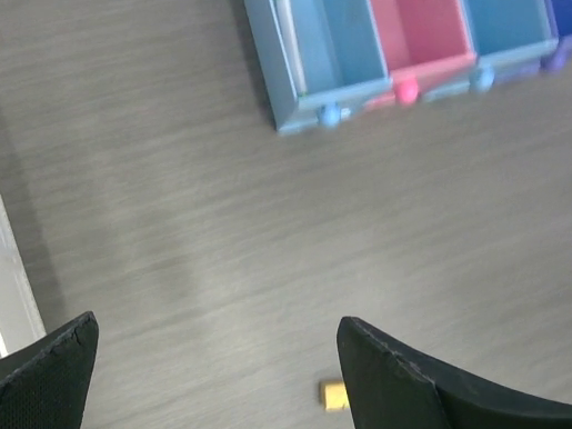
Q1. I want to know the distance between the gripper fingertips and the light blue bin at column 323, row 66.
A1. Around 32.5cm, I'd say.

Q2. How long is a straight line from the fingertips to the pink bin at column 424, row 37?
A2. roughly 35.8cm

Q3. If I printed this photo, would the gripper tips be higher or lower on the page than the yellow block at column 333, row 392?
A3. The gripper tips are higher in the photo.

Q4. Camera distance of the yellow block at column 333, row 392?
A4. Its depth is about 39.1cm.

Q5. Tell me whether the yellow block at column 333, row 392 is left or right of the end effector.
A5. For the yellow block at column 333, row 392, it's right.

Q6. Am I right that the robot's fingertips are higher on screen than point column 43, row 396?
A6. Yes.

